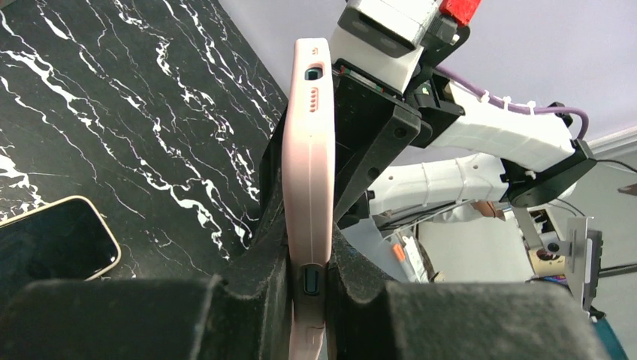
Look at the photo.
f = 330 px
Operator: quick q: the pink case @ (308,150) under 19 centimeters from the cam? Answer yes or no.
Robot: Yes.
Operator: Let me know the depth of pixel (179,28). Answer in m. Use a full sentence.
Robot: Relative to the camera, pixel (179,28) sits at a depth of 0.507 meters.
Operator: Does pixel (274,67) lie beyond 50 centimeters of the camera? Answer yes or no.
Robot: Yes.
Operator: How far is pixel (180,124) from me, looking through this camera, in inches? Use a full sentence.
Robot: From where the picture was taken, pixel (180,124) is about 17.3 inches away.
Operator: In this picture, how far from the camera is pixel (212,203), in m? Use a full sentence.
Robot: In camera coordinates, pixel (212,203) has a depth of 0.435 meters.
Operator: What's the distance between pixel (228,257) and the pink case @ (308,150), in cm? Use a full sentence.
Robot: Pixel (228,257) and the pink case @ (308,150) are 37.4 centimeters apart.
